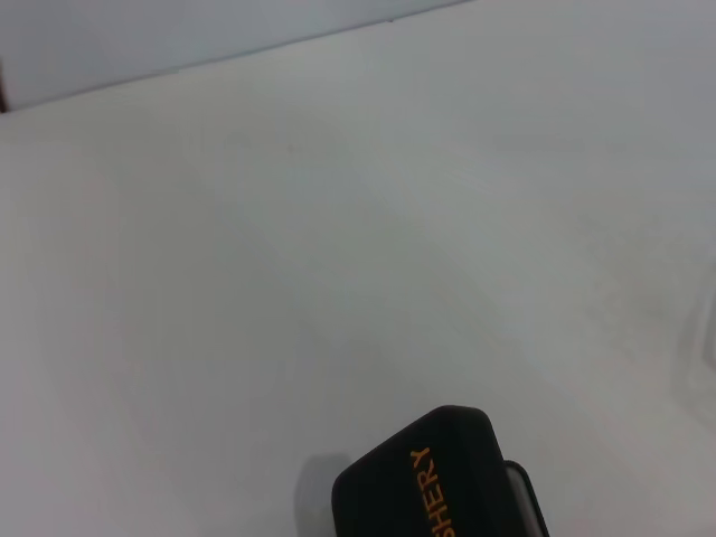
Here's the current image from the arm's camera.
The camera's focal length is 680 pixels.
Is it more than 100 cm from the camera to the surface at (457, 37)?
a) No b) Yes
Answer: a
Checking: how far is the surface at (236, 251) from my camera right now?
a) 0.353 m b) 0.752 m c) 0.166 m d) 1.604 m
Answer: a
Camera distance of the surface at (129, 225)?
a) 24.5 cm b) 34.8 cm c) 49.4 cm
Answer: b
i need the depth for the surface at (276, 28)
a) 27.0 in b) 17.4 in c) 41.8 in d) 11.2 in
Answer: b
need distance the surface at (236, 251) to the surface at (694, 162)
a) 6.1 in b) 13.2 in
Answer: b
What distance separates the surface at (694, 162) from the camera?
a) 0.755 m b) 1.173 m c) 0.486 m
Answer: c
